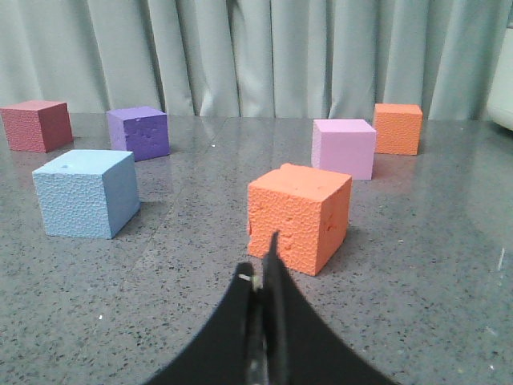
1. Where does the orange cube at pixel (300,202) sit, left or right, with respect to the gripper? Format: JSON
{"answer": "right"}
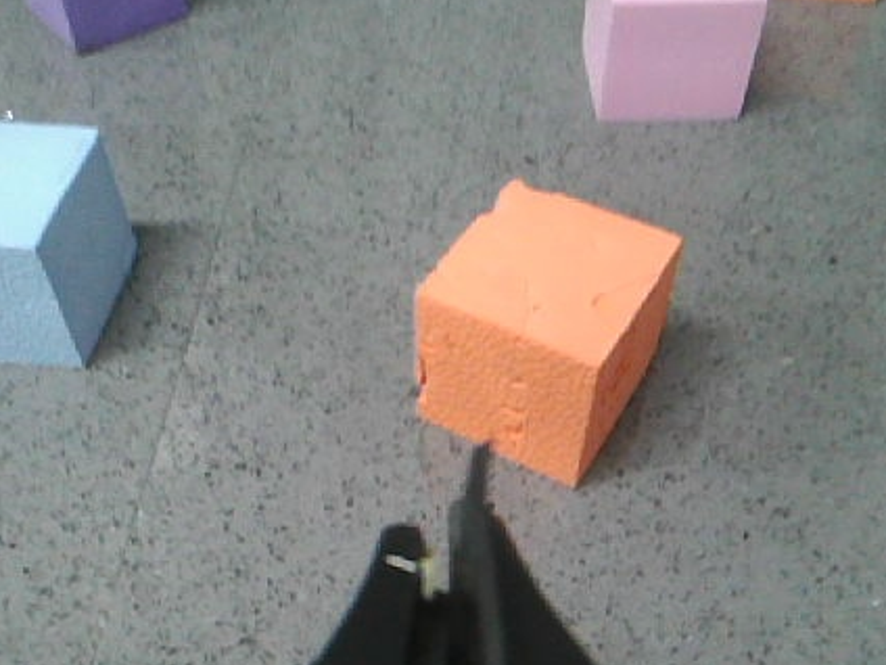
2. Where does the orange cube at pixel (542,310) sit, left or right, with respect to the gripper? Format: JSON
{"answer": "right"}
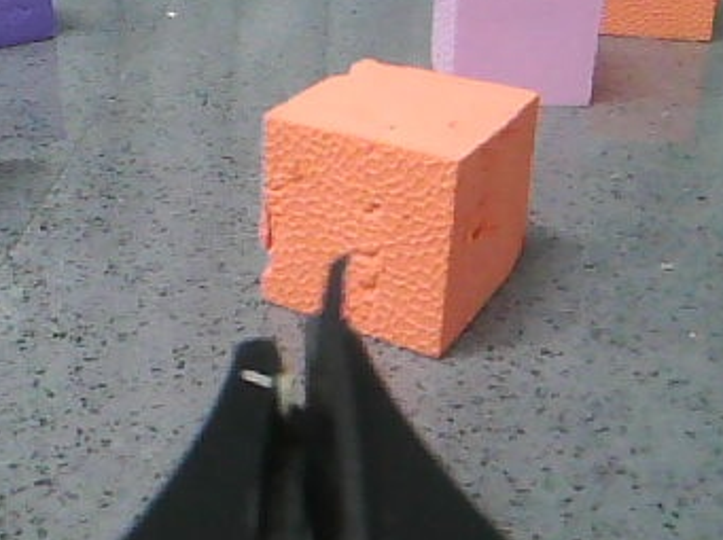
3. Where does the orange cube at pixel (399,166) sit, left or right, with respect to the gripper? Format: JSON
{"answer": "right"}
